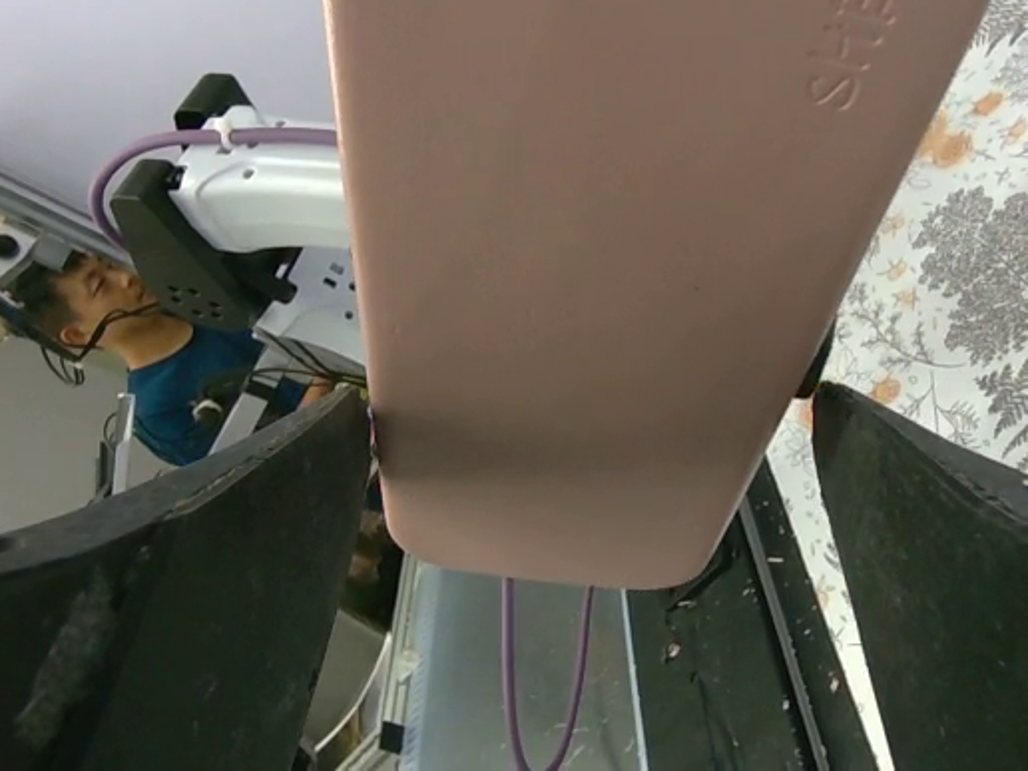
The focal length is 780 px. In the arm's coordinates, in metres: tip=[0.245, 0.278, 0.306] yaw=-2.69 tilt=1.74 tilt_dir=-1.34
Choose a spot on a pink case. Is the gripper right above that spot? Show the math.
Pink case: pixel (650, 52)
Going straight down, the gripper lands: right of the image
Error right in the image: about 0.063 m (measured in the arm's xy plane; from this camera angle, the point appears left of the landing spot)
Error up in the image: about -0.025 m
Image right, in the arm's axes = (cos(yaw), sin(yaw)) = (cos(-2.69), sin(-2.69)) = (-0.900, -0.436)
Image up, in the arm's axes = (-sin(yaw), cos(yaw)) = (0.436, -0.900)
Move = error right * image right + error up * image up = 0.063 * (-0.900, -0.436) + (-0.025) * (0.436, -0.900) = (-0.068, -0.005) m
Target = tip + move = (0.245, 0.278) + (-0.068, -0.005) = (0.177, 0.273) m
Length of the move = sqrt((-0.068)^2 + (-0.005)^2) = 0.068 m
Lined up (within 0.02 m)? 0.068 >= 0.02, so no
